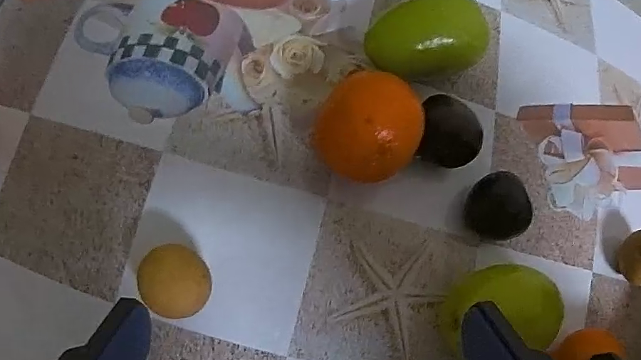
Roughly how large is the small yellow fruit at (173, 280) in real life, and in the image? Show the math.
True span ≈ 2.5 cm
Edges: (166, 243), (181, 319)
Span in pixels = √((181 − 166)² + (319 − 243)²) = 77 px
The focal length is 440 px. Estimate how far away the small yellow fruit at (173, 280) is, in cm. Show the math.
Depth = focal length × true span ÷ span in pixels = 440 × 2.5 ÷ 77 = 14.3 cm
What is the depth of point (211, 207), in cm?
16.1
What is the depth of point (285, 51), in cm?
18.0
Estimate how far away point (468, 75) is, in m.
0.188
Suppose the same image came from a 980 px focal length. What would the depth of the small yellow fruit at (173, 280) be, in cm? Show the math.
Depth = focal length × true span ÷ span in pixels = 980 × 2.5 ÷ 77 = 31.8 cm
